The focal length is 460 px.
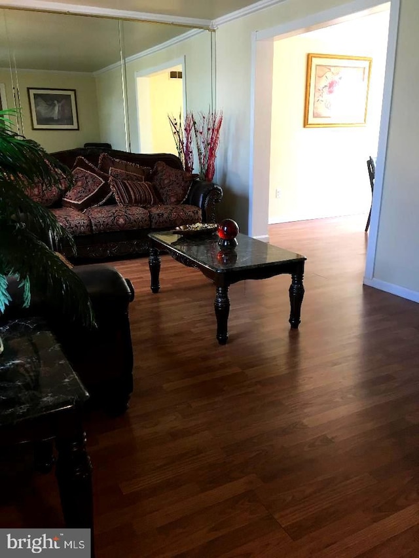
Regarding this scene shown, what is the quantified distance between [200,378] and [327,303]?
147cm

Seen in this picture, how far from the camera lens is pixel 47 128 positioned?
531 centimetres

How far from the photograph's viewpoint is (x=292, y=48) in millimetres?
5953

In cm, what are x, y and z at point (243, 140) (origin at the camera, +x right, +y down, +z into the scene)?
(40, -161, 531)

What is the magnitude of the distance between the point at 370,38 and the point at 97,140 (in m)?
3.98

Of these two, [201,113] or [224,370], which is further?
[201,113]

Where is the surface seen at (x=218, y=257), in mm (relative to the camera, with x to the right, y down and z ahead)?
(60, -136, 2885)

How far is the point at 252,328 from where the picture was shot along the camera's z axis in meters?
3.06

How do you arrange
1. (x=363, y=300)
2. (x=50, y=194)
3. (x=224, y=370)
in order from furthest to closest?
(x=50, y=194) > (x=363, y=300) > (x=224, y=370)

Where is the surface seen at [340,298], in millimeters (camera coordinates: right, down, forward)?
(1031, 155, 3615)

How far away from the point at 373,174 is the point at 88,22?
3651 millimetres

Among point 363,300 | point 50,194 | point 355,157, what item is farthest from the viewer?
point 355,157

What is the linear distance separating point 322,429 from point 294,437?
0.14 m

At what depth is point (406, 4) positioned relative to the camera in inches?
126

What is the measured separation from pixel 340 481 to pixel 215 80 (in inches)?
199

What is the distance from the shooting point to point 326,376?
2.45m

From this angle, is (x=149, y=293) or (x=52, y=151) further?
(x=52, y=151)

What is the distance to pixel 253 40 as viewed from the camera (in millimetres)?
4875

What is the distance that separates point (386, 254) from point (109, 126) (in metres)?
3.67

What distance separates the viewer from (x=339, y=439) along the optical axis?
194 centimetres

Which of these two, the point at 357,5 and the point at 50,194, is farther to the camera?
the point at 50,194

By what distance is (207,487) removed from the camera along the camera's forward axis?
168 centimetres

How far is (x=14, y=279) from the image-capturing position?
172cm
